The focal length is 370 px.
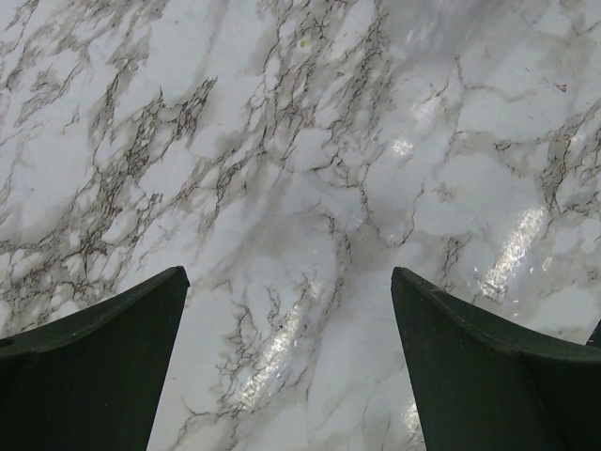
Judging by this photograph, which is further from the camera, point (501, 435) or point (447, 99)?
point (447, 99)

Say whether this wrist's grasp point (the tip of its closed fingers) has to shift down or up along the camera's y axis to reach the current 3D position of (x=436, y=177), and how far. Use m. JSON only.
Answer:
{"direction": "up", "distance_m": 0.062}

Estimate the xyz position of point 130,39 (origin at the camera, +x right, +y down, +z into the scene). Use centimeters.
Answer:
(-17.9, -19.6, 37.6)

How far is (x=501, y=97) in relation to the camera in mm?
304

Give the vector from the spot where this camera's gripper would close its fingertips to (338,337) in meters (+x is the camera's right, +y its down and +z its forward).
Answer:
(0.034, 0.067, 0.142)

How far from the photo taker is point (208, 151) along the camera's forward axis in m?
0.338

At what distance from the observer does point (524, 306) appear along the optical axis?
0.274m

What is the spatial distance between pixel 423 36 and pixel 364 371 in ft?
0.957

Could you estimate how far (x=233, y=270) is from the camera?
31.4 cm

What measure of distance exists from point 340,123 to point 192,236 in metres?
0.164

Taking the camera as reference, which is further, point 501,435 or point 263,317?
point 263,317

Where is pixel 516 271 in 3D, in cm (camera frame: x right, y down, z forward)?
(16.4, 3.1, 27.9)

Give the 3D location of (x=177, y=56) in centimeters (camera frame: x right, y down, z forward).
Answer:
(-12.4, -17.2, 36.3)

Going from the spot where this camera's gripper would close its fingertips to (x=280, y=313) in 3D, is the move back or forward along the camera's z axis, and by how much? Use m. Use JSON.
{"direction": "forward", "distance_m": 0.152}

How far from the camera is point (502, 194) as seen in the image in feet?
0.954

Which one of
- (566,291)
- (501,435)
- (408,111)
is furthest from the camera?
(408,111)

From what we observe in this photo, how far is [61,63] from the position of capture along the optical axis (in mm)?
385

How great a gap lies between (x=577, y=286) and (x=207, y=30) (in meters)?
0.395

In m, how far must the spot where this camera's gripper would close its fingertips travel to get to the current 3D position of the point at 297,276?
0.157

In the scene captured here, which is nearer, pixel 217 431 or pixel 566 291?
pixel 566 291

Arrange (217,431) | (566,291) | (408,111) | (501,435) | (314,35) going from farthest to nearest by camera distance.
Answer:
(314,35) → (408,111) → (217,431) → (566,291) → (501,435)

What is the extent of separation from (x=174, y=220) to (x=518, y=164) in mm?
295

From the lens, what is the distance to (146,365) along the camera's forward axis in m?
0.113

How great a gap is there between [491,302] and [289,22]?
12.07 inches

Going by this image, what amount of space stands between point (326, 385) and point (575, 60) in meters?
0.333

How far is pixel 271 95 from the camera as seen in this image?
0.338 m

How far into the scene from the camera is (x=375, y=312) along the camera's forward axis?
11.43 inches
